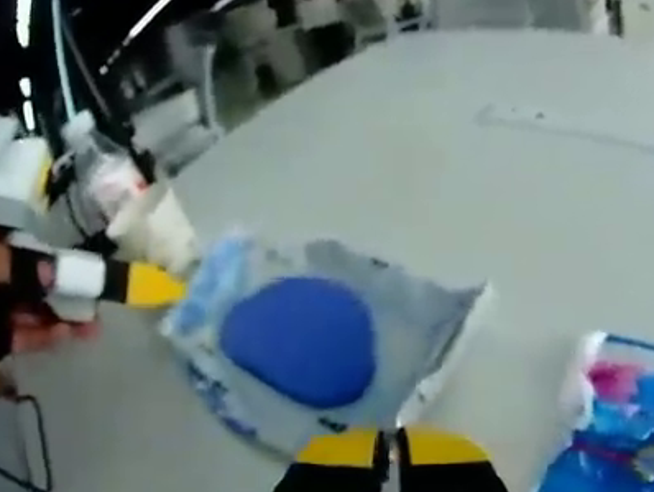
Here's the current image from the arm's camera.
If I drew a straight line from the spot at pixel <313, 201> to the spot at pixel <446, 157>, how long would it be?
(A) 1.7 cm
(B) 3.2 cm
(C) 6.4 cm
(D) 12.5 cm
D

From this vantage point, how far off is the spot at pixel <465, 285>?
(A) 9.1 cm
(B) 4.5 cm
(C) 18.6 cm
C

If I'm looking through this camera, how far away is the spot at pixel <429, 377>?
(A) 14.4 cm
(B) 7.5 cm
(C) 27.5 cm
A

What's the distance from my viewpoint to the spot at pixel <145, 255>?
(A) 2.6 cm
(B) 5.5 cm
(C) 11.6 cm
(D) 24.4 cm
D

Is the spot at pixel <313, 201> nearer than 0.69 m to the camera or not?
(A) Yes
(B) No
A

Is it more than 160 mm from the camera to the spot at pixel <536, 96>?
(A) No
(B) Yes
B

